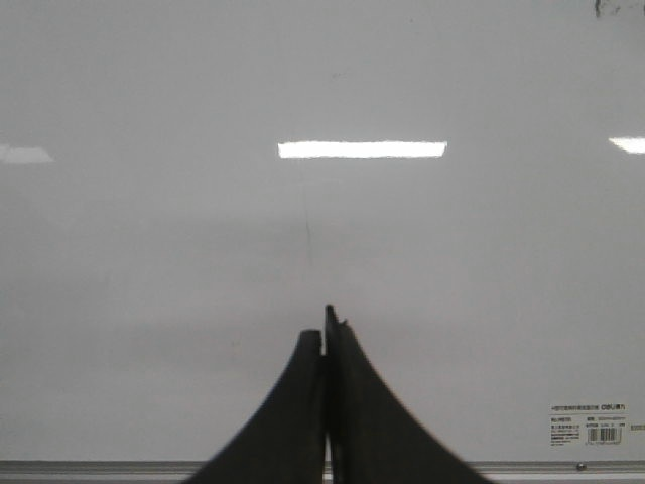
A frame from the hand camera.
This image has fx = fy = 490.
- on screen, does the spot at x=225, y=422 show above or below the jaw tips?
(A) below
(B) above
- A
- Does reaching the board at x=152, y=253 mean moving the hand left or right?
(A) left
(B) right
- A
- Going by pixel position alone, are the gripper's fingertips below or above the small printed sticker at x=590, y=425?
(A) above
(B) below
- A
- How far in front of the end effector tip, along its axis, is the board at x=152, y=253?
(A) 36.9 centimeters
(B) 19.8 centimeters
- B
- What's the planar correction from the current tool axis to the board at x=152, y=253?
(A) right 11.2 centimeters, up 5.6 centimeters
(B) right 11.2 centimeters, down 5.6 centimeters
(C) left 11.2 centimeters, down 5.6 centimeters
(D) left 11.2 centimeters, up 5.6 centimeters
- C
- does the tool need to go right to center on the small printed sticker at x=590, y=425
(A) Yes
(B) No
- A
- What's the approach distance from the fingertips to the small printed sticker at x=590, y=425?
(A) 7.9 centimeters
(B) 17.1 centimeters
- B
